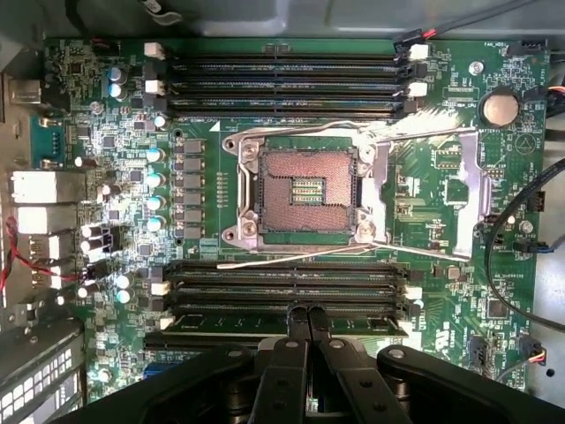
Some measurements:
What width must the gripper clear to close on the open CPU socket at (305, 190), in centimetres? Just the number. 8.4
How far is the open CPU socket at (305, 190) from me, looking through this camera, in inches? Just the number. 8.3
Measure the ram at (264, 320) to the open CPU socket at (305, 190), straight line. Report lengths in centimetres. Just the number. 8.3
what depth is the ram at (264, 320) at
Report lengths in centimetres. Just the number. 21.2
